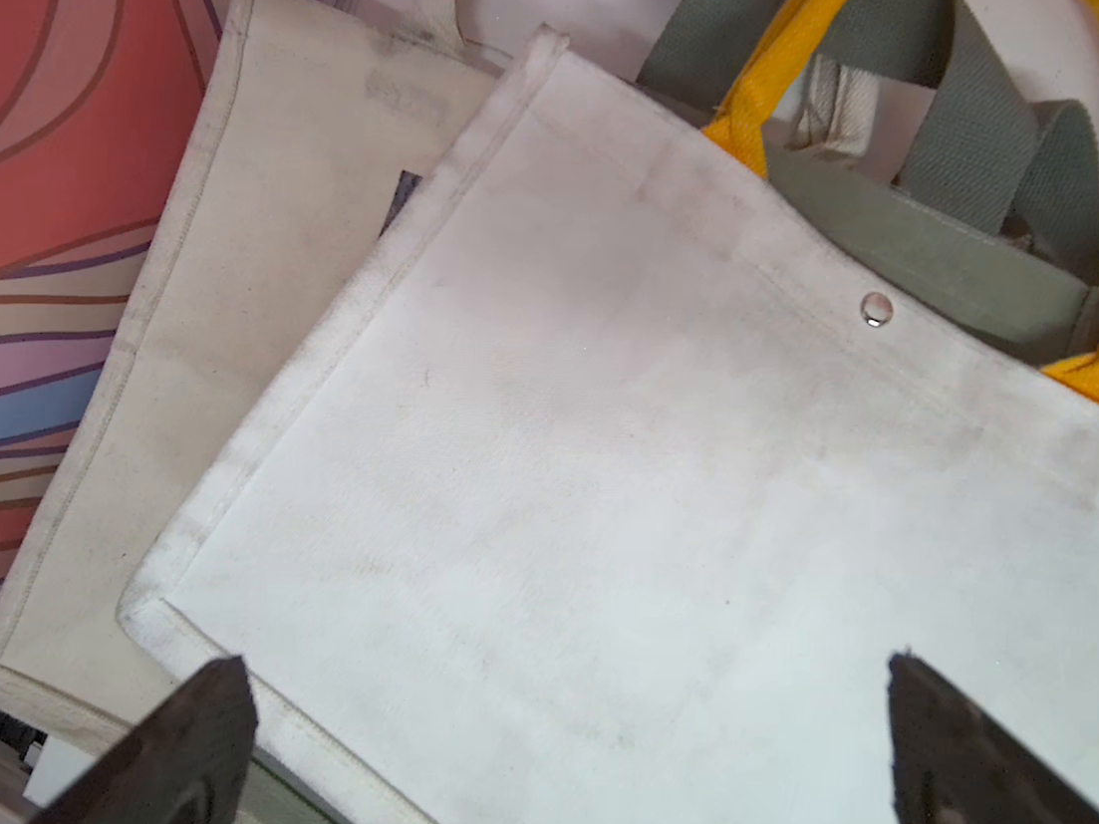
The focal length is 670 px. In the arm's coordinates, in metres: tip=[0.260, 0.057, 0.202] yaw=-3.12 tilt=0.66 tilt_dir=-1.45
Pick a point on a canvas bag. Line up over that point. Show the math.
Canvas bag: pixel (633, 561)
Spot straight below the gripper: (592, 564)
Offset right in the image ≈ 0.014 m
Offset up in the image ≈ 0.001 m
Image right, in the arm's axes = (cos(yaw), sin(yaw)) = (cos(-3.12), sin(-3.12)) = (-1.000, -0.022)
Image up, in the arm's axes = (-sin(yaw), cos(yaw)) = (0.022, -1.000)
Move = offset right × image right + offset up × image up = 0.014 × (-1.000, -0.022) + 0.001 × (0.022, -1.000) = (-0.014, -0.001) m
New position = tip + move = (0.260, 0.057) + (-0.014, -0.001) = (0.246, 0.056) m
Distance to move = √((-0.014)² + (-0.001)²) = 0.014 m
Lined up before moving (within 0.02 m)? 0.014 < 0.02, so yes
